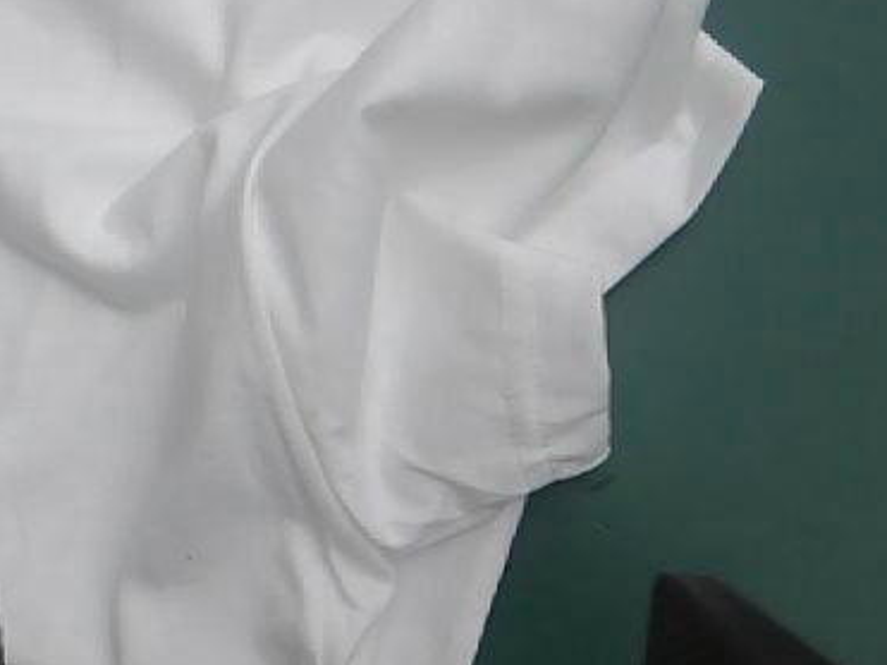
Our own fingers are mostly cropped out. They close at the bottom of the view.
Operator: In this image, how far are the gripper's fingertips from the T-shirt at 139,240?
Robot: 0.205 metres
